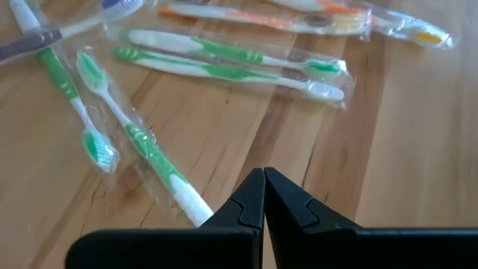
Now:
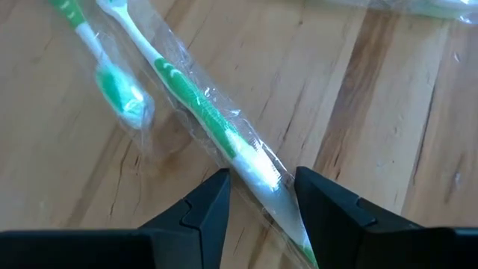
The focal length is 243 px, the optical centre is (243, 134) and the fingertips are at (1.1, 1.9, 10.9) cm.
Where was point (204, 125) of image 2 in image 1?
[156, 171]
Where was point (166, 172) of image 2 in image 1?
[124, 203]
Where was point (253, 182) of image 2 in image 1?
[191, 211]
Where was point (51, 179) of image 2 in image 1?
[40, 208]
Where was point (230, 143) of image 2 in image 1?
[175, 183]
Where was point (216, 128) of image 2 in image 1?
[166, 173]
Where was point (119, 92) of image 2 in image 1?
[96, 148]
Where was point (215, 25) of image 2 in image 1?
[166, 104]
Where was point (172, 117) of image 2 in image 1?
[130, 166]
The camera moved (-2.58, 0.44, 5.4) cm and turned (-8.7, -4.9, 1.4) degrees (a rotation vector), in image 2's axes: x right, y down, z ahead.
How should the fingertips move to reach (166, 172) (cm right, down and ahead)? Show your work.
Match in image 1: (124, 203)
Lens distortion: small
With the camera's turn undone = (124, 203) rotated by (8.7, 4.9, -1.4) degrees = (153, 165)
Disparity in x = 153 − 166 = -13 px
Pixels from centre = 153 − 243 = -90 px
Depth = (focal length × move right − pixels from centre × move ahead) / disparity = (243 × (-2.58) − (-90) × 5.4) / (-13) = (-626.94 − (-486)) / (-13) = -140.94 / (-13) = 10.8 cm
Right of the camera = (x − centre x) × depth / focal length = (166 − 243) × 10.8 / 243 = -3.4 cm
Down from the camera = (y − centre y) × depth / focal length = (172 − 134) × 10.8 / 243 = 1.7 cm
Offset = (right, down, depth) − fingertips = (-3.4, 1.7, 10.8) − (1.1, 1.9, 10.9) = (-4.5, -0.2, -0.1) cm
Would the fingertips close on that exact spot? maybe
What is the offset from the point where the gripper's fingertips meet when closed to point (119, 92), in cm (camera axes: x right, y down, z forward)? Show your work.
Match in image 1: (96, 148)
Lens distortion: small, but there's too little parallax to triangulate reliably
Estimated depth ≈ 10.2 cm
Right of the camera = (x − centre x) × depth / focal length = (119 − 243) × 10.2 / 243 = -5.2 cm
Down from the camera = (y − centre y) × depth / focal length = (92 − 134) × 10.2 / 243 = -1.8 cm
Offset = (right, down, depth) − fingertips = (-5.2, -1.8, 10.2) − (1.1, 1.9, 10.9) = (-6.3, -3.7, -0.7) cm
Would the fingertips close on that exact spot? no
